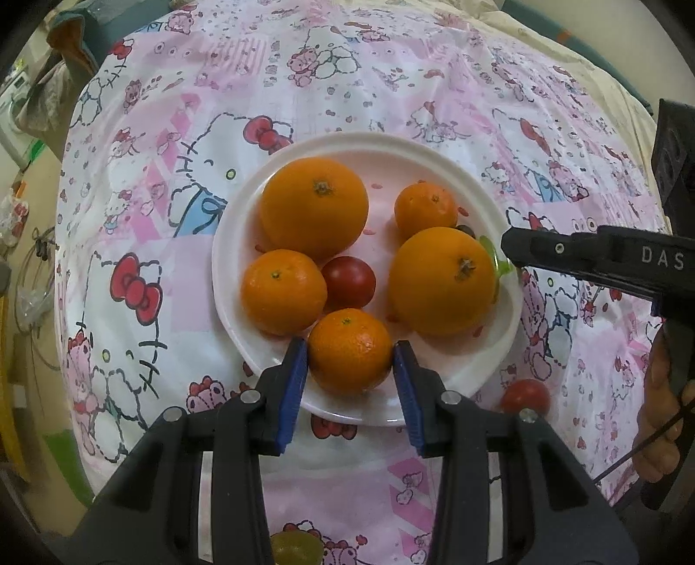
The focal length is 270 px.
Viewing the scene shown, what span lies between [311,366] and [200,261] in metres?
0.092

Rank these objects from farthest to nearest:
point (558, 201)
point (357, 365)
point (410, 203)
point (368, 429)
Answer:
point (558, 201), point (410, 203), point (368, 429), point (357, 365)

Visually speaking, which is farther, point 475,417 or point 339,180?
point 339,180

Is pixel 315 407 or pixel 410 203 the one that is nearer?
pixel 315 407

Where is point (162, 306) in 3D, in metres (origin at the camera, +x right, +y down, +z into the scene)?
(-0.109, 0.016, 0.129)

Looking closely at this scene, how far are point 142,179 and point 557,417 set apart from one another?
0.370 meters

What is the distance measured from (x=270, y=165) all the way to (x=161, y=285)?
0.105 meters

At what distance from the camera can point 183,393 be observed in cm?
11.8

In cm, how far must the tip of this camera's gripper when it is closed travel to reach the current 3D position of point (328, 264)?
4.8

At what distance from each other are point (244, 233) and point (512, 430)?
16.4cm

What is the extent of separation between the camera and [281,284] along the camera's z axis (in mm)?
123

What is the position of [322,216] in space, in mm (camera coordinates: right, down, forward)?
(-13, -31, 131)

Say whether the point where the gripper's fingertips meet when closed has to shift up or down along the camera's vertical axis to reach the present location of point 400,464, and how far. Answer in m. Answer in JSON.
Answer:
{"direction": "down", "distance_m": 0.075}

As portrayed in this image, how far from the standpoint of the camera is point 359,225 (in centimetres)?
14.6

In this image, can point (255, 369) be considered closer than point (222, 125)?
Yes

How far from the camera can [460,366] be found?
0.466ft

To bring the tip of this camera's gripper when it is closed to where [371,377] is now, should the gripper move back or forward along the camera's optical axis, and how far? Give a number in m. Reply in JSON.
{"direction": "back", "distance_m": 0.020}

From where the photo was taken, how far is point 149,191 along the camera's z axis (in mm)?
147

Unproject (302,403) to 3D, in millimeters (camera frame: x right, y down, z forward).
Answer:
(-22, 60, 117)

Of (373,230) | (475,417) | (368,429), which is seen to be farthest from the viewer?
(373,230)

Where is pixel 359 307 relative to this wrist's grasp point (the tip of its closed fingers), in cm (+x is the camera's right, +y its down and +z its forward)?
(0.6, -1.9, 2.0)

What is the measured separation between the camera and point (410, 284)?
132 millimetres

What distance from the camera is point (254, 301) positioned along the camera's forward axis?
123mm

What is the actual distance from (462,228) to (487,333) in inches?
3.10

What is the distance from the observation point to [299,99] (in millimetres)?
214

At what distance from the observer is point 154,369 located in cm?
11.7

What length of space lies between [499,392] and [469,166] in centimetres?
19.2
